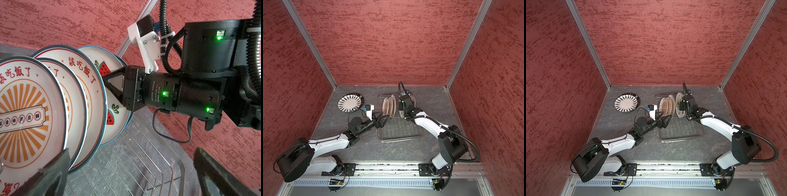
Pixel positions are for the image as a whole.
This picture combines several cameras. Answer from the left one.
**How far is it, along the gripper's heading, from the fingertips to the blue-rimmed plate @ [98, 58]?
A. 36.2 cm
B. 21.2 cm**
B.

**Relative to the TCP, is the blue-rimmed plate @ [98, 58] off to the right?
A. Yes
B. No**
B.

